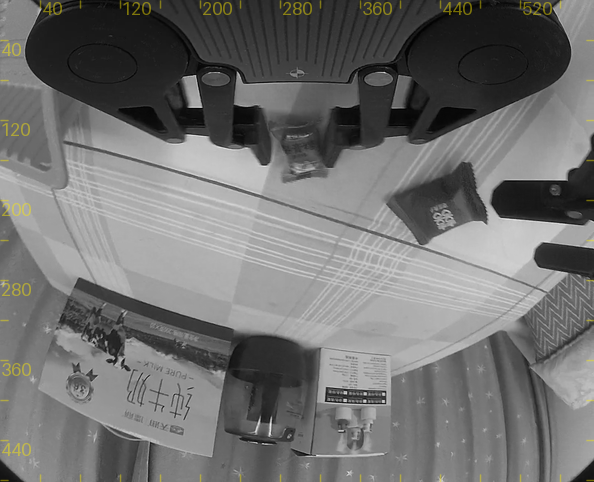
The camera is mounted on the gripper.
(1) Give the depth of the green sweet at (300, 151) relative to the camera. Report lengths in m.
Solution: 0.141
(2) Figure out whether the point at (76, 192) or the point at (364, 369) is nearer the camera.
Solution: point at (76, 192)
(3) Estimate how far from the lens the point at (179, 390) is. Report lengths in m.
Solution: 0.306
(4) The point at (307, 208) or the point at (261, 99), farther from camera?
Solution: point at (307, 208)
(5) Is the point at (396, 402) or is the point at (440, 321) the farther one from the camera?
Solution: point at (396, 402)
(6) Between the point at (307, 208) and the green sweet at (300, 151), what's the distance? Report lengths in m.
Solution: 0.071
